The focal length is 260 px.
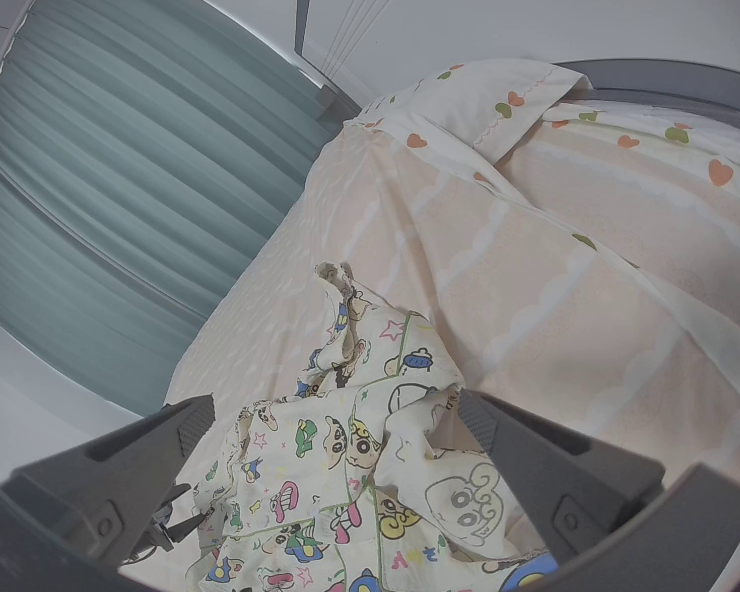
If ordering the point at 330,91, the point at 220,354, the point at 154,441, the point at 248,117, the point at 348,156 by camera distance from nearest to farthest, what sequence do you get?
the point at 154,441
the point at 348,156
the point at 220,354
the point at 330,91
the point at 248,117

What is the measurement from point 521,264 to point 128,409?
10.905 ft

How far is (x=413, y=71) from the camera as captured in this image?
48.1 centimetres

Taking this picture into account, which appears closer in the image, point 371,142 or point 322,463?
point 322,463

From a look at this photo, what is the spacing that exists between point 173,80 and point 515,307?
1.796m

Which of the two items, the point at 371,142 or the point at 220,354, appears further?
the point at 220,354

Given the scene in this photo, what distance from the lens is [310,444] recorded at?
0.843ft

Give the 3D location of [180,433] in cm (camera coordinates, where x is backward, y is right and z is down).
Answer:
(-6.4, -5.7, 4.5)

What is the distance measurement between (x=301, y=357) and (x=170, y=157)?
1536 mm

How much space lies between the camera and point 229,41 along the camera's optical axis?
2.891ft

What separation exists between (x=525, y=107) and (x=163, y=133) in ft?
5.559

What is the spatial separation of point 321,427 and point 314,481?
56mm

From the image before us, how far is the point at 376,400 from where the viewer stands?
0.168 meters

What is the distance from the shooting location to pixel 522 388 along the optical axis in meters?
0.163

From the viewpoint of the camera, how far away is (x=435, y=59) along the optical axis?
1.292 ft

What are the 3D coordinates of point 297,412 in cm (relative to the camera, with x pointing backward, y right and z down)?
(-28.3, -8.0, 13.6)

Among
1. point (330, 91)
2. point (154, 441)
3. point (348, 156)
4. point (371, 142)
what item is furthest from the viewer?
point (330, 91)

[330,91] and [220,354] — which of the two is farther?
[330,91]

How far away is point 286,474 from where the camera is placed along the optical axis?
0.861 feet

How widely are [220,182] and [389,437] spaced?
1615 millimetres

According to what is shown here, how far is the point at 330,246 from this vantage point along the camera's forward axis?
373 millimetres

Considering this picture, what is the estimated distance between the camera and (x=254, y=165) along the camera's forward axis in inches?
51.33

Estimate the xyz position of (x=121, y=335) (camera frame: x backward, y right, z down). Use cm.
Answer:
(-152.7, -198.0, 38.1)
